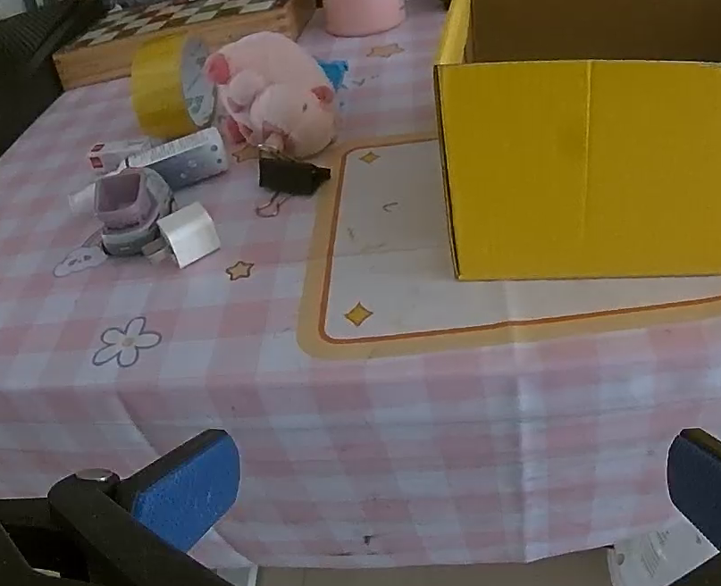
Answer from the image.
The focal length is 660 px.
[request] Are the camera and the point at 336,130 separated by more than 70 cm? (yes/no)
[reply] No
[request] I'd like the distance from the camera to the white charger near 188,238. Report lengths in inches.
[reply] About 15.1 in
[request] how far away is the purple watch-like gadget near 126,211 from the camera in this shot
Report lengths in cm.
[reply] About 39.0 cm
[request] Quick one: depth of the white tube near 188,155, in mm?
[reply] About 449 mm
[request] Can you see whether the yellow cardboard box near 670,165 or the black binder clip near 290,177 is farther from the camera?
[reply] The black binder clip
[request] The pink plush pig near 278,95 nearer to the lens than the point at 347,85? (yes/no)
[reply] Yes
